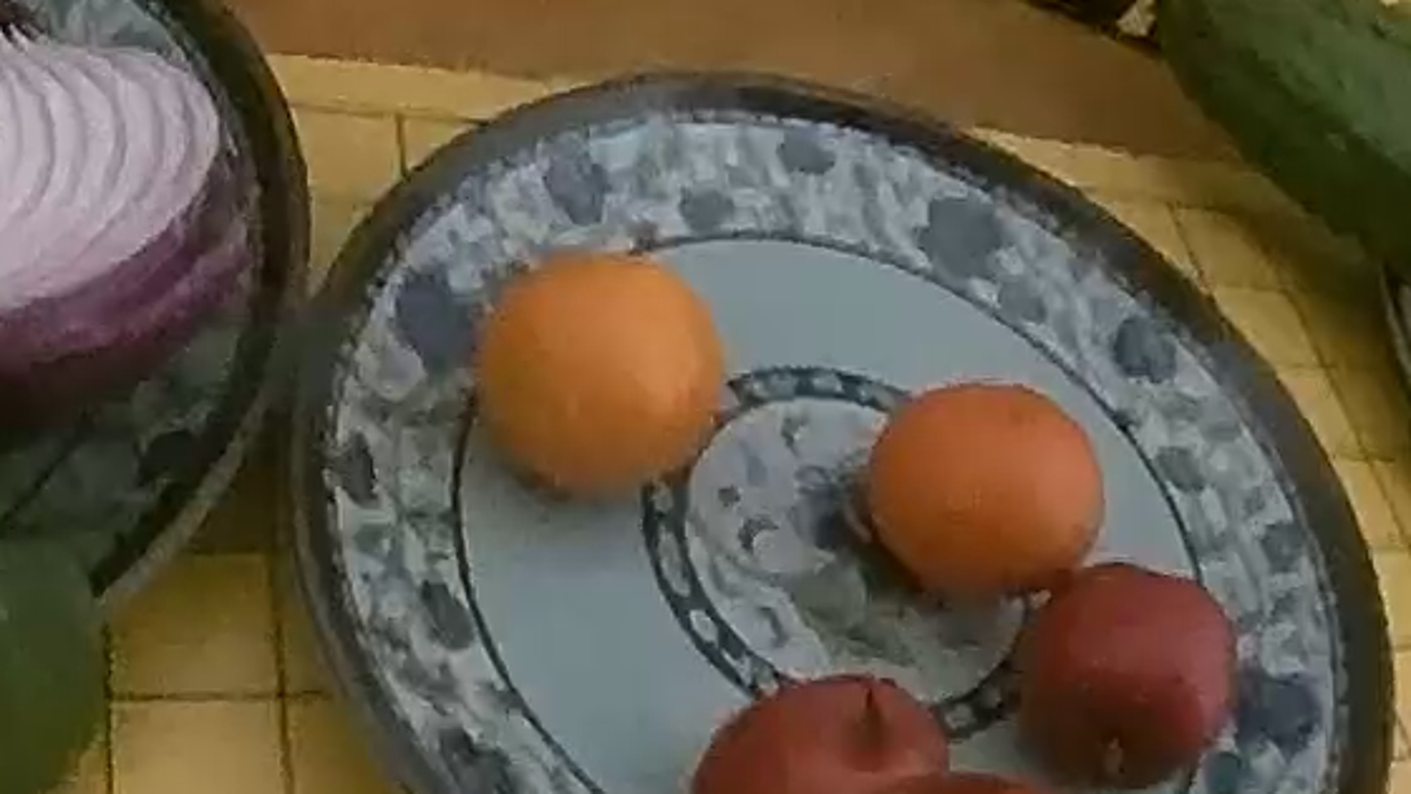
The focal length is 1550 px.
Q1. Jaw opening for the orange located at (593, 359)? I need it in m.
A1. 0.033 m

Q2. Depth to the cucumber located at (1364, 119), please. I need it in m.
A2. 0.292 m

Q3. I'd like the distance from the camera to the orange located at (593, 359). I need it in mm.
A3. 199 mm

